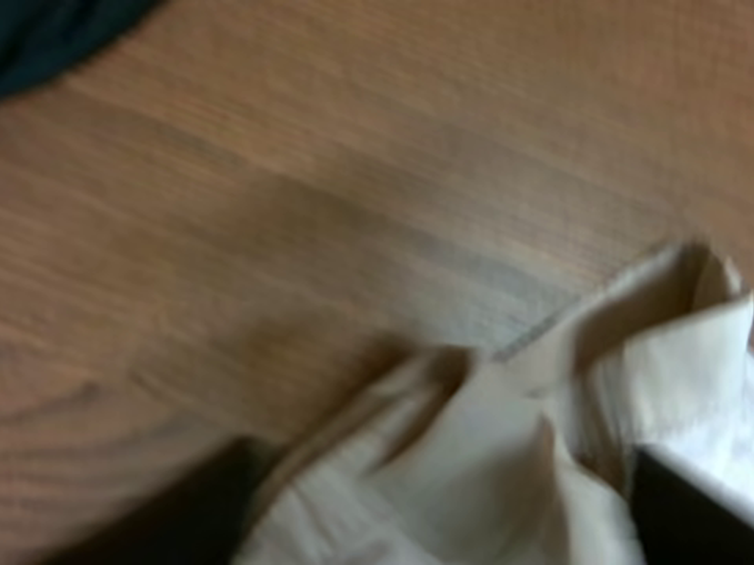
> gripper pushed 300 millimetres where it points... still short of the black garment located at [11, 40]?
No
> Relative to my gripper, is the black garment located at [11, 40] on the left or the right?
Left
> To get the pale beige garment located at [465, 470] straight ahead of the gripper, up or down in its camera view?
Down
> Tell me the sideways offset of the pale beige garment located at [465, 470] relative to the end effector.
Right by 8 millimetres
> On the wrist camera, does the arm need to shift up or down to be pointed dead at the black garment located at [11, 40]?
Up
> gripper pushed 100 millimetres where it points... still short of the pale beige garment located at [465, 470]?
No
